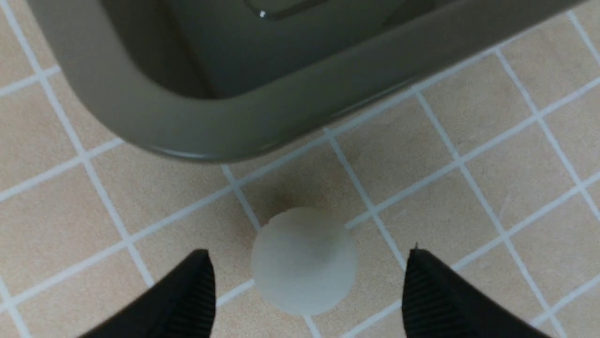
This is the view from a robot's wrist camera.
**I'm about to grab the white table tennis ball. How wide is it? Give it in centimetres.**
3.8 cm

